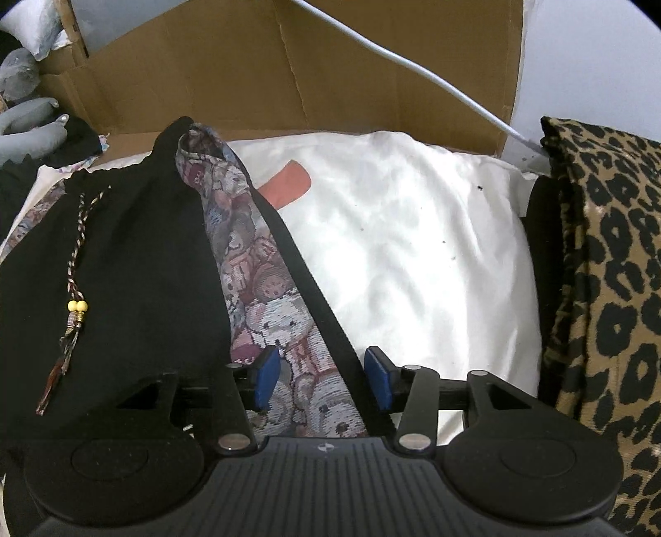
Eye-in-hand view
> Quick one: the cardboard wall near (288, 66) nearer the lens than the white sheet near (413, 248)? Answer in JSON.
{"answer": false}
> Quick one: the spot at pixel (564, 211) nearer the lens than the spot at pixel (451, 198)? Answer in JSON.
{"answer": true}
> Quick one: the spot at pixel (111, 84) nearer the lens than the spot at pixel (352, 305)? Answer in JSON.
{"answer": false}
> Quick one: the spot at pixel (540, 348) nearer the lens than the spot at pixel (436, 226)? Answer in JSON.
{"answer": true}
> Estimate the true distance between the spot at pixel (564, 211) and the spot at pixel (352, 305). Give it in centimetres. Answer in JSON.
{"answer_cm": 14.1}
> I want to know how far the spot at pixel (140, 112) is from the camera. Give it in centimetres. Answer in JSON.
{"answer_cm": 43.8}
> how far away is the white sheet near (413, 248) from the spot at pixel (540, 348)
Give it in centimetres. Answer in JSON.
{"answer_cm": 10.5}
